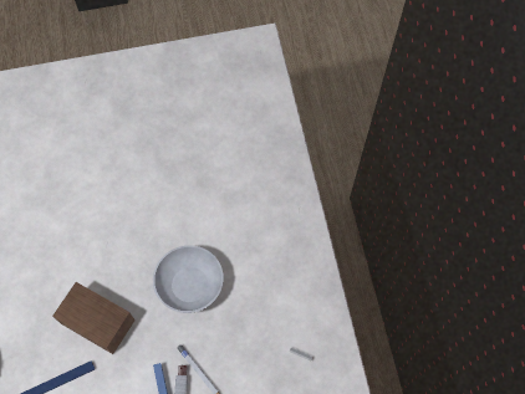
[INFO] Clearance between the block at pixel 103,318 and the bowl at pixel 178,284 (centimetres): 4.5
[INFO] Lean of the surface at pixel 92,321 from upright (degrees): 90
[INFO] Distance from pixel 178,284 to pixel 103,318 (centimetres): 12.7
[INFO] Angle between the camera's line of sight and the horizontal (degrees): 66
